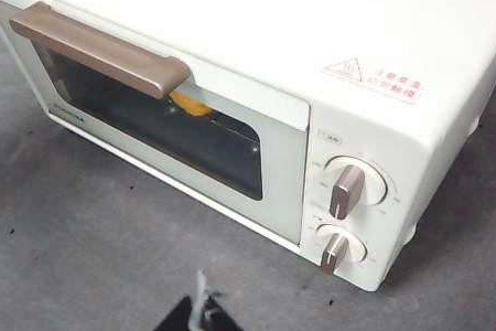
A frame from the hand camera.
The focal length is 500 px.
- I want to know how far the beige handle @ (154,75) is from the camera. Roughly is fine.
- 29 centimeters
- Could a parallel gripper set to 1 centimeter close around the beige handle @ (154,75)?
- No
